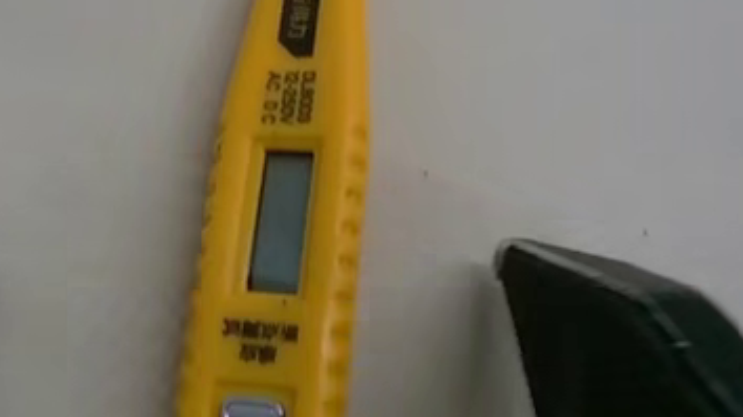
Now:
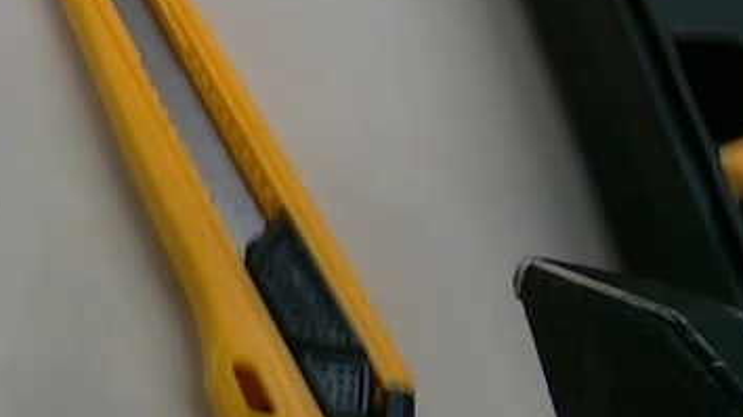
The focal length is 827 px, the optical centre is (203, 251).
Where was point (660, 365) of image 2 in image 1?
on the gripper
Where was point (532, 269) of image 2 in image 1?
on the gripper
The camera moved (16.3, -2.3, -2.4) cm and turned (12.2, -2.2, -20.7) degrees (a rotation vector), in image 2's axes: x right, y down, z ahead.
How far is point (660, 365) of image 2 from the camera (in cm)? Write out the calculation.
In image 1: it moves with the camera, so can't triangulate
Depth ~ 7.1 cm
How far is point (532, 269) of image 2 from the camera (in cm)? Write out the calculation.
In image 1: it moves with the camera, so can't triangulate
Depth ~ 9.6 cm
